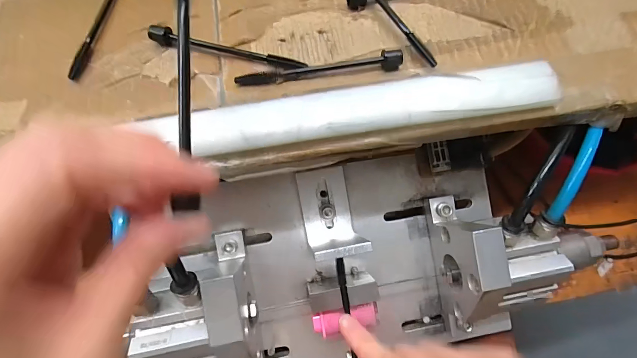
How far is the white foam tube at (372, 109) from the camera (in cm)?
18.1
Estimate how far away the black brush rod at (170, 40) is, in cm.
20.1
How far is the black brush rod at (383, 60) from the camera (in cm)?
19.6
